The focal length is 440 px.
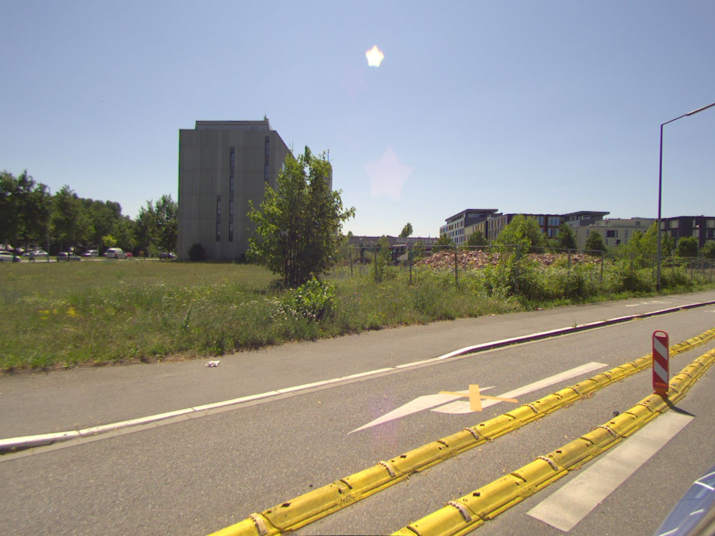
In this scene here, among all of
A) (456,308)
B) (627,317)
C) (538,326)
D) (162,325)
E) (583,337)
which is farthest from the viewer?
(627,317)

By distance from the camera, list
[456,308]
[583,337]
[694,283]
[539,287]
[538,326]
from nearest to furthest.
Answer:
1. [583,337]
2. [538,326]
3. [456,308]
4. [539,287]
5. [694,283]

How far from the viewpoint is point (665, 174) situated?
22177 millimetres

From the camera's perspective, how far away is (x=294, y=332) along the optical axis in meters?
8.07

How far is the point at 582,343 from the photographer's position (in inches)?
337

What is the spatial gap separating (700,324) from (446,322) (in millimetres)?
6998

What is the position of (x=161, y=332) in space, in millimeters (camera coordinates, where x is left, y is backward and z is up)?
(3249, -7322, -1032)

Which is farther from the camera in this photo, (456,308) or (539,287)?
(539,287)

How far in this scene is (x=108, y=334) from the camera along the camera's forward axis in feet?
22.3

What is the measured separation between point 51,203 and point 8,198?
465 cm

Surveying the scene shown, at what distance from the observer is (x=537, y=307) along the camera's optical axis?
1391cm

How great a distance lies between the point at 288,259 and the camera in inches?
710

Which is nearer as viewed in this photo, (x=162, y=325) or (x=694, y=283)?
(x=162, y=325)

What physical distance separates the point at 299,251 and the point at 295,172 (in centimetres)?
273

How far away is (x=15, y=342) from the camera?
20.7ft

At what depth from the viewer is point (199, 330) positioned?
7.45 meters

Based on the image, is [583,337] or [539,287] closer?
[583,337]

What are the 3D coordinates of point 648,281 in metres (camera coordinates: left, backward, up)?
(-14.41, -22.16, -0.63)

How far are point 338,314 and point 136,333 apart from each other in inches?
145

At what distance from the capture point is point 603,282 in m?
18.9

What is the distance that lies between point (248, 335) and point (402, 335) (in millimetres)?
2971

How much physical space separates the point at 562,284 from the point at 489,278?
2986mm

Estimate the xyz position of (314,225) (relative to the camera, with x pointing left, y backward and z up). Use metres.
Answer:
(1.67, -17.21, 1.58)
